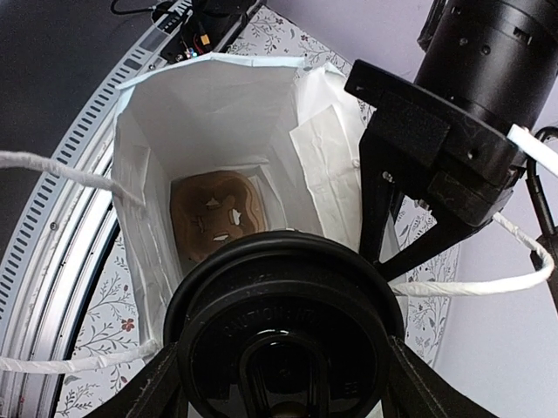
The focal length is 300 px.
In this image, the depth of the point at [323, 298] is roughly 0.078 m.
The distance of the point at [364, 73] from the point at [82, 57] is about 0.460 m.
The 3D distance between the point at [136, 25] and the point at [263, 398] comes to 0.539 m.
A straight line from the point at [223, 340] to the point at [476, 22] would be 0.139 m long.
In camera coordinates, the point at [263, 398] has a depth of 0.083 m.
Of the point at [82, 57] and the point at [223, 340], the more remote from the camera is the point at [82, 57].
